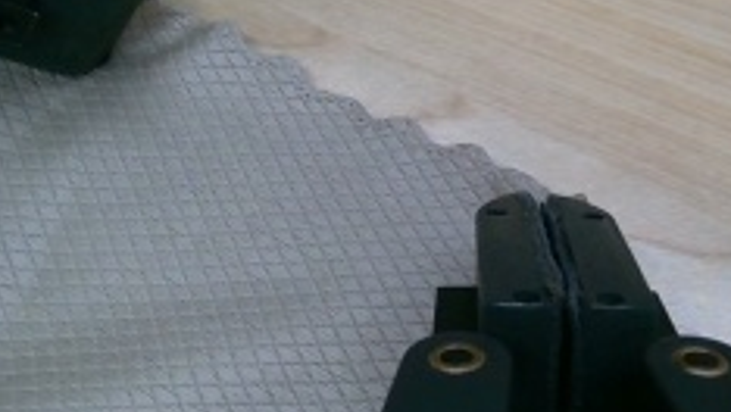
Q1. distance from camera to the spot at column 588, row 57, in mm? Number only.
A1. 136

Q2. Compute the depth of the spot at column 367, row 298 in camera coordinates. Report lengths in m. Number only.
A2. 0.100

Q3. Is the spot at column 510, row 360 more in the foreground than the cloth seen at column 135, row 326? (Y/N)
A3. Y

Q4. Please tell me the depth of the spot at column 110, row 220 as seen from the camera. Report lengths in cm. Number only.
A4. 13.1

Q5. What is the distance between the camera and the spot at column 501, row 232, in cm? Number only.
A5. 8.8

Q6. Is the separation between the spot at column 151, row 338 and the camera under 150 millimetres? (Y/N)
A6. Y

